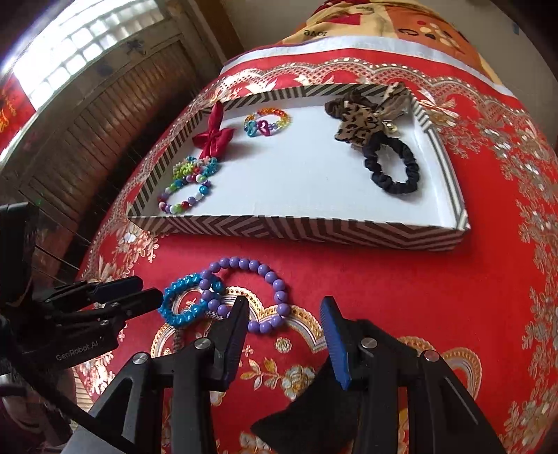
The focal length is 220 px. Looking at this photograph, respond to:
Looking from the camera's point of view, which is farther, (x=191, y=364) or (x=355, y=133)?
(x=355, y=133)

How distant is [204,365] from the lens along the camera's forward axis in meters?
0.068

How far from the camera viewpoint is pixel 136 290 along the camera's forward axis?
0.183m

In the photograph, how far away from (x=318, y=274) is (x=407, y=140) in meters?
0.186

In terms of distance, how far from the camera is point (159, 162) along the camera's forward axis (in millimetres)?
247

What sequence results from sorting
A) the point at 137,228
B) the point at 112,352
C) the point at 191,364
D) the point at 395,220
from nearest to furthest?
the point at 191,364, the point at 395,220, the point at 112,352, the point at 137,228

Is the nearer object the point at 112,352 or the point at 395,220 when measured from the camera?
the point at 395,220

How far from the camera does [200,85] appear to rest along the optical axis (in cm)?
54.2

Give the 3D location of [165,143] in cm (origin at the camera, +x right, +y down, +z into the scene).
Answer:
(-23.7, -21.6, 35.9)

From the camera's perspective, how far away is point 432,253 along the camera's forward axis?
0.139 m

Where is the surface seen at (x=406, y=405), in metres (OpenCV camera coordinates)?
(0.086, 0.108, 0.099)

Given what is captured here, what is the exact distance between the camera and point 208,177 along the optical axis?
24.6 cm

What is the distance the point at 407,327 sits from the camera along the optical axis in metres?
0.124

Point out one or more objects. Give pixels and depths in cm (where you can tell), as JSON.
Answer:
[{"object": "black pouch", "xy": [314, 412], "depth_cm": 9.3}, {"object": "black scrunchie", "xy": [390, 168], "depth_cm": 18.1}, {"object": "leopard scrunchie", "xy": [359, 119], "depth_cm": 17.1}, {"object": "purple bead bracelet", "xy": [268, 277]}, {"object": "blue bead bracelet", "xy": [181, 300]}, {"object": "striped tray", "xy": [296, 231], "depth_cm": 15.7}]

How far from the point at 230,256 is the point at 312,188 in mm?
98

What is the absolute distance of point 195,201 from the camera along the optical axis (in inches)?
9.11

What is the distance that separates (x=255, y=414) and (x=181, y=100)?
2.507 ft

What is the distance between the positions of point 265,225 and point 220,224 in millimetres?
40
